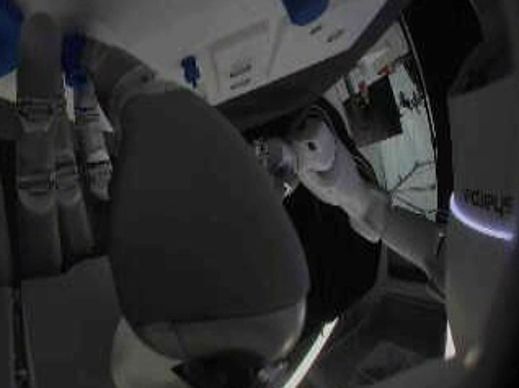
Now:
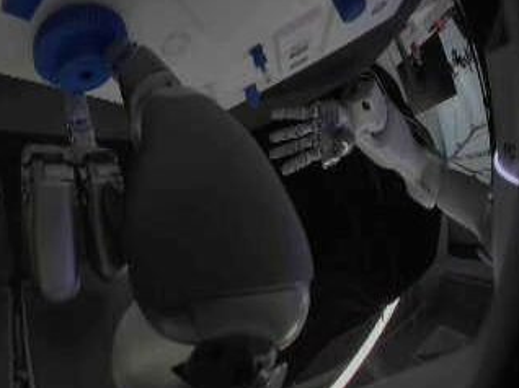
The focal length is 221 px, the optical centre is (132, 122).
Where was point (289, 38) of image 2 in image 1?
[229, 53]
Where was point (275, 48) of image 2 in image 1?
[211, 62]
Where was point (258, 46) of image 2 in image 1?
[191, 58]
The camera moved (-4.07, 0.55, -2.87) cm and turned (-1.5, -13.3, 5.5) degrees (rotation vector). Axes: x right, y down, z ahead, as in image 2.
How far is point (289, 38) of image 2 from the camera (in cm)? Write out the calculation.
In image 1: (229, 53)
Lens distortion: too large to triangulate
Depth by eye ≈ 17.9 cm
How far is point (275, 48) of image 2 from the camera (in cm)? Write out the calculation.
In image 1: (211, 62)
Lens distortion: too large to triangulate
Depth by eye ≈ 20.5 cm
